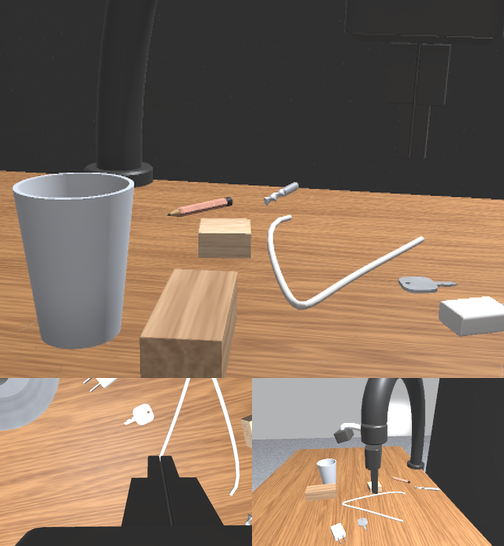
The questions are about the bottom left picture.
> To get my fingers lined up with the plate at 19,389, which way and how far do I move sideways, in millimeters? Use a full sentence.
Seen from the wrist camera, the plate at 19,389 is offset from the fingertips by 188 mm to the left.
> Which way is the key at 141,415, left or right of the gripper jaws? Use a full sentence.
The side of the gripper that the key at 141,415 is on is the left.
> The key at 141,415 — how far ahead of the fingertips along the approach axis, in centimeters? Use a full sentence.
In the gripper's forward direction, the gap from the tips to the key at 141,415 measures 9.5 cm.
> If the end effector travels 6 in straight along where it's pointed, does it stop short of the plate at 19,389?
No
